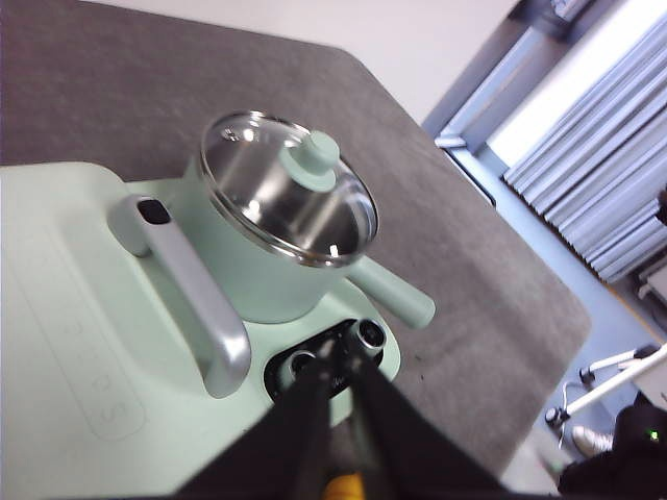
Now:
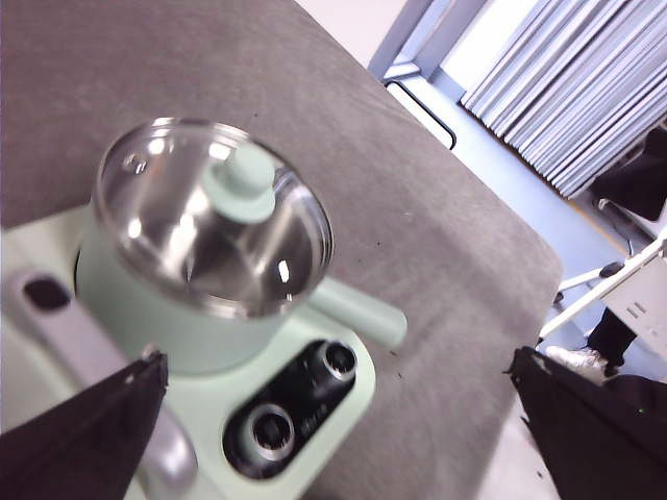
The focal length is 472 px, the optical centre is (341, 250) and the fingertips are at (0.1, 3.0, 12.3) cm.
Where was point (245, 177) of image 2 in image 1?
[317, 151]
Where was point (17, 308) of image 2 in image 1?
[130, 220]
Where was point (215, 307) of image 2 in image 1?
[280, 248]
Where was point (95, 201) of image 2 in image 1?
[198, 157]
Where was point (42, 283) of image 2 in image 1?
[151, 201]
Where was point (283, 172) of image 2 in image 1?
[343, 166]
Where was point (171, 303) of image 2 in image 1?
[247, 240]
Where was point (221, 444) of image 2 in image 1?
[262, 374]
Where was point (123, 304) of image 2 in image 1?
[206, 242]
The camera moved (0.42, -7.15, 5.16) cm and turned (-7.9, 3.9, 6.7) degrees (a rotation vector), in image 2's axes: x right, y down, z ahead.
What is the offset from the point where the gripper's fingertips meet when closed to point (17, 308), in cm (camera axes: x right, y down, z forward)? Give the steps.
Match in image 1: (130, 220)
Lens distortion: small
With the camera's turn undone = (130, 220) rotated by (7.9, -3.9, -6.7) degrees = (81, 180)
Parallax in y = 180 - 308 = -128 px
Pixels from centre = 180 - 250 = -70 px
Depth = (focal length * move down - pixels from centre * move ahead) / parallax = (472 * (-7.15) - (-70) * 5.16) / (-128) = (-3374.8 - (-361.2)) / (-128) = -3013.6 / (-128) = 23.5 cm
Right of the camera = (x - centre x) * depth / focal length = (17 - 341) * 23.5 / 472 = -16.1 cm
Down from the camera = (y - centre y) * depth / focal length = (308 - 250) * 23.5 / 472 = 2.9 cm
Offset = (right, down, depth) - fingertips = (-16.1, 2.9, 23.5) - (0.1, 3.0, 12.3) = (-16.2, -0.1, 11.2) cm
Between the fingers? no
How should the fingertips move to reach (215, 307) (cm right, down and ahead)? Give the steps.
Match in image 1: (280, 248)
Lens distortion: small
With the camera's turn undone = (280, 248) rotated by (7.9, -3.9, -6.7) degrees = (243, 191)
Parallax in y = 191 - 307 = -116 px
Pixels from centre = 191 - 250 = -59 px
Depth = (focal length * move down - pixels from centre * move ahead) / parallax = (472 * (-7.15) - (-59) * 5.16) / (-116) = (-3374.8 - (-304.44)) / (-116) = -3070.36 / (-116) = 26.5 cm
Right of the camera = (x - centre x) * depth / focal length = (215 - 341) * 26.5 / 472 = -7.1 cm
Down from the camera = (y - centre y) * depth / focal length = (307 - 250) * 26.5 / 472 = 3.2 cm
Offset = (right, down, depth) - fingertips = (-7.1, 3.2, 26.5) - (0.1, 3.0, 12.3) = (-7.2, 0.2, 14.2) cm
Between the fingers? no
